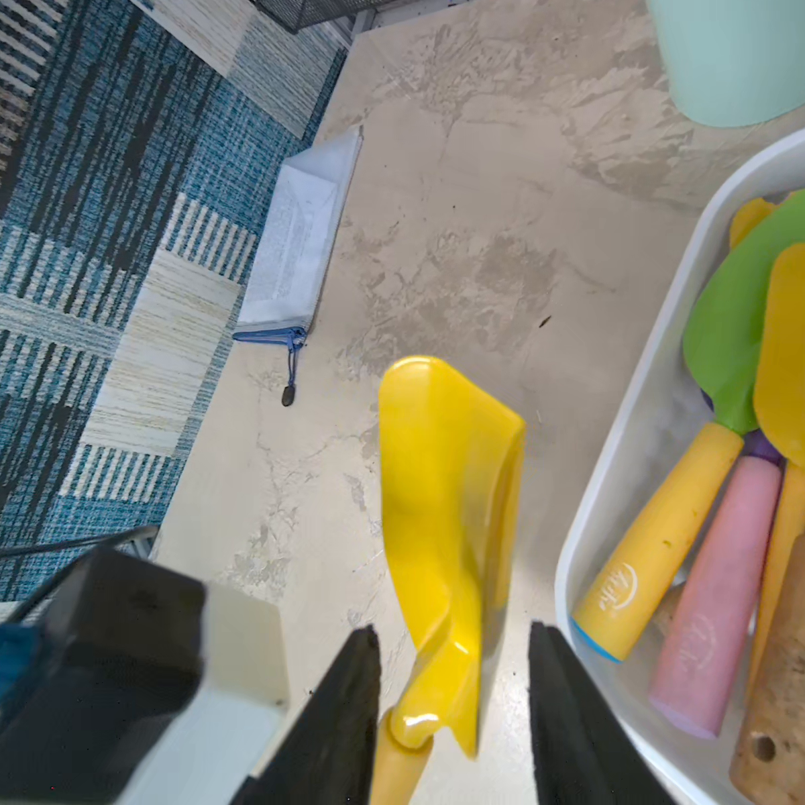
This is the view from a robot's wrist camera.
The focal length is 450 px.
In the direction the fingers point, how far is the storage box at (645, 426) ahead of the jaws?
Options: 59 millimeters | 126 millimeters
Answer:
126 millimeters
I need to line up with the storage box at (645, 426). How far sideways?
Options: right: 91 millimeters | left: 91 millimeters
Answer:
right: 91 millimeters
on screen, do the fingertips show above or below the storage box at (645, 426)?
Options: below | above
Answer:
below
